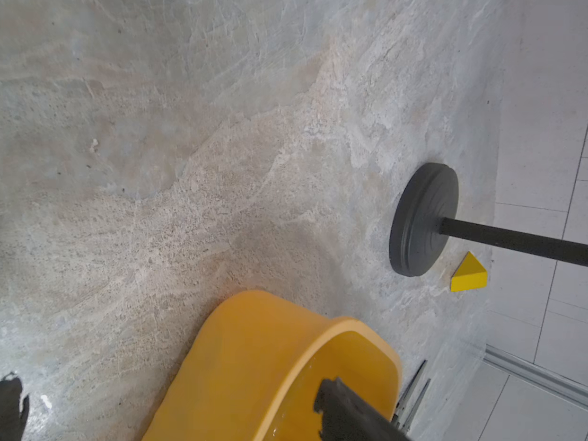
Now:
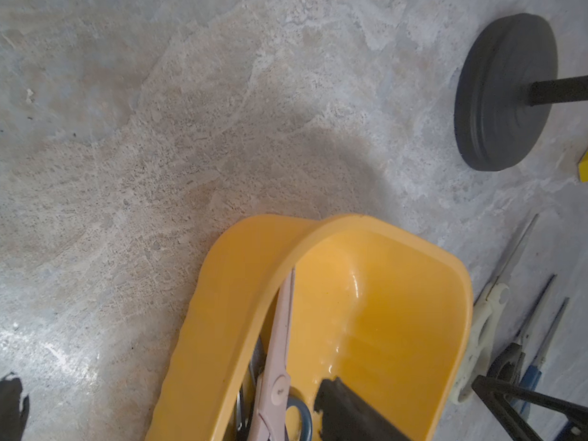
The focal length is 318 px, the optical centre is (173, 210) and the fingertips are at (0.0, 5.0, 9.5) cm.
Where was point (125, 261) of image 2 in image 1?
[135, 316]
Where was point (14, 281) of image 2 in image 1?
[28, 326]
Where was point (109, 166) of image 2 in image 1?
[145, 224]
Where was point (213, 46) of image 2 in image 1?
[250, 137]
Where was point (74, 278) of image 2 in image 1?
[85, 329]
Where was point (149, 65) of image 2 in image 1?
[200, 141]
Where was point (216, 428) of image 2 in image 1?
out of view
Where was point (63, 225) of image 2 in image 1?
[90, 275]
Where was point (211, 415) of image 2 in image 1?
out of view
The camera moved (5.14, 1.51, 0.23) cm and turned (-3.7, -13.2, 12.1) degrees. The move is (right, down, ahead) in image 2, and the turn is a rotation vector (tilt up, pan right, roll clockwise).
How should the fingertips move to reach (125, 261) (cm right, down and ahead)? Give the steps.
In image 1: (135, 316)
Lens distortion: small
With the camera's turn undone = (135, 316) rotated by (3.7, 13.2, -12.1) degrees = (229, 292)
Disparity in x = 229 - 125 = 104 px
Pixels from centre = 229 - 173 = 56 px
Depth = (focal length * move right - pixels from centre * move ahead) / disparity = (318 * 5.14 - 56 * 0.23) / 104 = (1634.52 - 12.88) / 104 = 1621.64 / 104 = 15.6 cm
Right of the camera: about -2.4 cm
Down from the camera: about 2.3 cm
From the fingertips = (right, down, depth) - fingertips = (-2.4, 2.3, 15.6) - (0.0, 5.0, 9.5) = (-2.4, -2.7, 6.1) cm
Between the fingers? no
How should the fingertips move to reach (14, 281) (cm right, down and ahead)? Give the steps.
In image 1: (28, 326)
Lens distortion: small
With the camera's turn undone = (28, 326) rotated by (3.7, 13.2, -12.1) degrees = (133, 315)
Disparity in x = 133 - 14 = 119 px
Pixels from centre = 133 - 173 = -40 px
Depth = (focal length * move right - pixels from centre * move ahead) / disparity = (318 * 5.14 - (-40) * 0.23) / 119 = (1634.52 - (-9.2)) / 119 = 1643.72 / 119 = 13.8 cm
Right of the camera: about -6.9 cm
Down from the camera: about 2.9 cm
From the fingertips = (right, down, depth) - fingertips = (-6.9, 2.9, 13.8) - (0.0, 5.0, 9.5) = (-6.9, -2.1, 4.3) cm
Between the fingers? no
